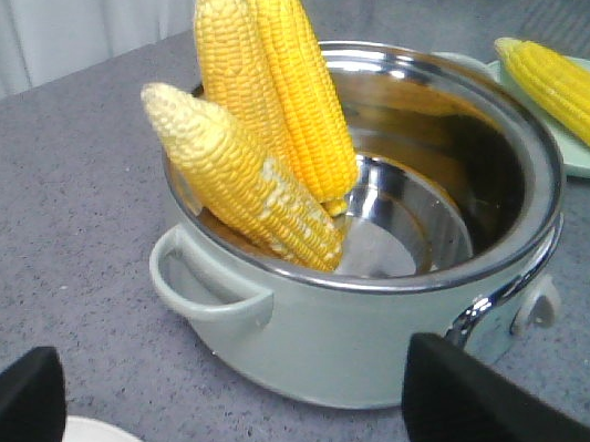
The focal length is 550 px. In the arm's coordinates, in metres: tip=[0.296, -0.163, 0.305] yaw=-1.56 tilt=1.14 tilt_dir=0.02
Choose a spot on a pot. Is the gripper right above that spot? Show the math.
Pot: at (451, 223)
Going straight down, the gripper lands: below the image
Error right in the image ≈ 0.155 m
Error up in the image ≈ 0.212 m
Image right, in the arm's axes = (cos(yaw), sin(yaw)) = (cos(-1.56), sin(-1.56)) = (0.011, -1.000)
Image up, in the arm's axes = (-sin(yaw), cos(yaw)) = (1.000, 0.011)
Move = error right * image right + error up * image up = 0.155 * (0.011, -1.000) + 0.212 * (1.000, 0.011) = (0.214, -0.153) m
Goal = tip + move = (0.296, -0.163) + (0.214, -0.153) = (0.510, -0.316) m
Distance to move = sqrt(0.214^2 + (-0.153)^2) = 0.263 m
Lined up (within 0.02 m)? 0.263 >= 0.02, so no
